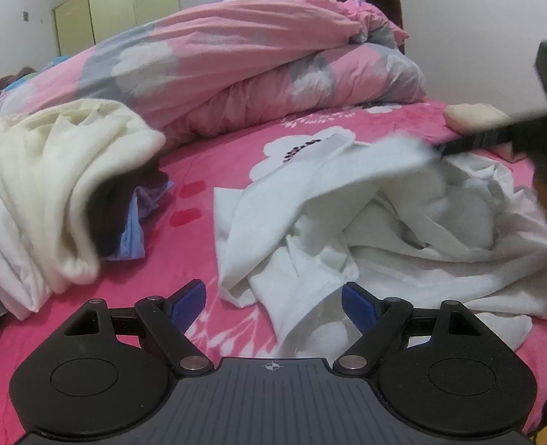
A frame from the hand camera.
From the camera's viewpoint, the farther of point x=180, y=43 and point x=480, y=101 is point x=480, y=101.
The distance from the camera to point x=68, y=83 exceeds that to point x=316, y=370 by 29.6cm.
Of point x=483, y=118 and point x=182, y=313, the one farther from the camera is point x=483, y=118.
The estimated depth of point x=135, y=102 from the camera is 42.9cm.
